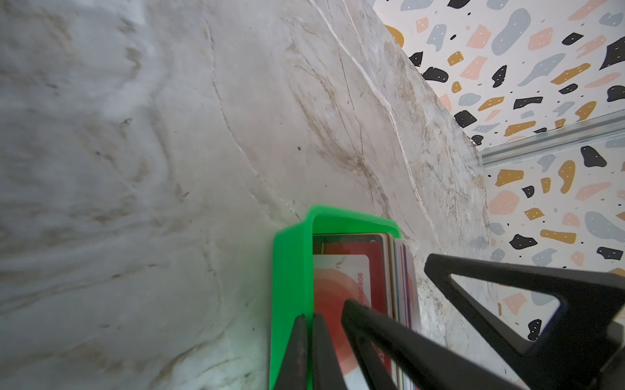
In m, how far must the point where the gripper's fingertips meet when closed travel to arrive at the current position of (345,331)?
0.023

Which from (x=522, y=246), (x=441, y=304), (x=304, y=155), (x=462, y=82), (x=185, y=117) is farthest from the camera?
(x=522, y=246)

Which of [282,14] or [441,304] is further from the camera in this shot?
[441,304]

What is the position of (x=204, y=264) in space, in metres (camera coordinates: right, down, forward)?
(-0.053, 0.028, 0.111)

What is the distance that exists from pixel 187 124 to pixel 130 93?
25 millimetres

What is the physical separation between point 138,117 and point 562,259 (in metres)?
0.706

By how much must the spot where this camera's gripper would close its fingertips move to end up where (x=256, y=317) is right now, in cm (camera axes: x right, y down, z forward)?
(-2.9, 0.9, 3.0)

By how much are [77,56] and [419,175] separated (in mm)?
314

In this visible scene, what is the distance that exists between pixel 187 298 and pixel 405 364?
0.095 m

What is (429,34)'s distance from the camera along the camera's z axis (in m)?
0.323

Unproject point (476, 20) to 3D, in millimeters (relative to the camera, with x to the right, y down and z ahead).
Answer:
(230, -237, 303)

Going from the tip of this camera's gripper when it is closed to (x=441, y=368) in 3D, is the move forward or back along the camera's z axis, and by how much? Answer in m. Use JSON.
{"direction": "back", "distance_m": 0.029}

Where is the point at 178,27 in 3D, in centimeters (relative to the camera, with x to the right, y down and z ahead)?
(-7.1, -9.0, 11.9)

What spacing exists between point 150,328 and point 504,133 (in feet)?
2.253

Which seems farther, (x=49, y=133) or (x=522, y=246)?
(x=522, y=246)

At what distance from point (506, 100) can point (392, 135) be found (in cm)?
33.8

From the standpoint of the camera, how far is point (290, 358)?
0.229 feet

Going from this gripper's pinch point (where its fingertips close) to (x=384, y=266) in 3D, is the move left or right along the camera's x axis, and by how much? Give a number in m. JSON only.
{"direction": "right", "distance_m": 0.042}

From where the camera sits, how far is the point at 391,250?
0.122m

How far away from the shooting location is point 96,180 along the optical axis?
90mm

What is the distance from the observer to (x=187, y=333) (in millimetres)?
103

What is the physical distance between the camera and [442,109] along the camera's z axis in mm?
393

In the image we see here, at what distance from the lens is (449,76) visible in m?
0.382

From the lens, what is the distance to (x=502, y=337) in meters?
0.123

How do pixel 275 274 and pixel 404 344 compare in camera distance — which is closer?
pixel 404 344

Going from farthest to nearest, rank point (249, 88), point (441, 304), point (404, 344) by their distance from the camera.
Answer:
1. point (441, 304)
2. point (249, 88)
3. point (404, 344)

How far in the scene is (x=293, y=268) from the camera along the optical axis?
10.5 cm
